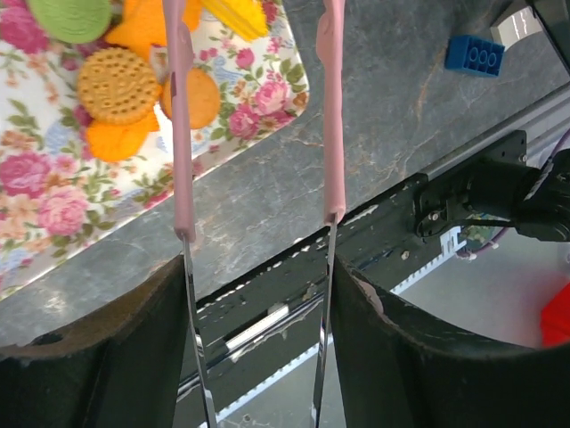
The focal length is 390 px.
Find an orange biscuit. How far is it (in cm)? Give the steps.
Position in the image: (117, 84)
Edges: (83, 67), (151, 108)
Span in pixels = sqrt((151 - 83)**2 + (108 - 67)**2) = 79 px
Physical span ~ 4.6 cm
Depth = focal length * physical span / span in pixels = 390 * 4.6 / 79 = 22.7 cm
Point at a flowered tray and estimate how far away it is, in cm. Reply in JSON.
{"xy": [1, 200], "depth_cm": 24.0}
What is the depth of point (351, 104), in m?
0.355
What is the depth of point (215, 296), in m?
0.341
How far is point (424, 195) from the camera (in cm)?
42.6
